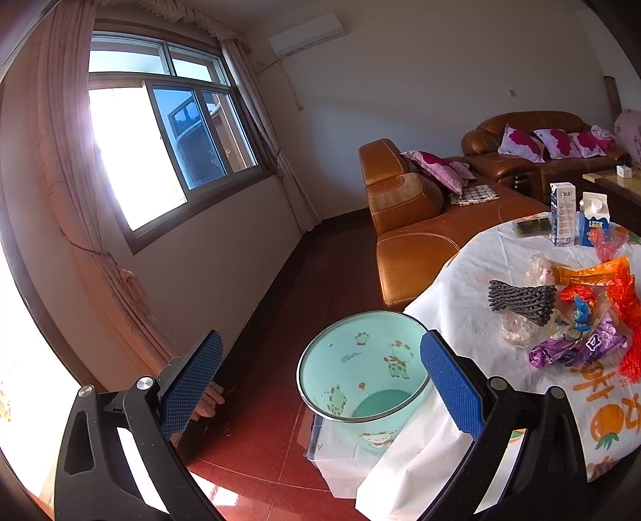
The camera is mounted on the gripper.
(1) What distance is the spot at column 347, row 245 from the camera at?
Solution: The spot at column 347, row 245 appears at a camera distance of 240 cm.
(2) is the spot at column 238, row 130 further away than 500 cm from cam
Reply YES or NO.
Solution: NO
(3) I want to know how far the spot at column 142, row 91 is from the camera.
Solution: The spot at column 142, row 91 has a depth from the camera of 98 cm.
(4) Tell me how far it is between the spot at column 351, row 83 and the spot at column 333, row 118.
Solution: Going straight from the spot at column 351, row 83 to the spot at column 333, row 118 covers 46 cm.
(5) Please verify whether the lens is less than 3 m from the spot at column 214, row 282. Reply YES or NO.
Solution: YES
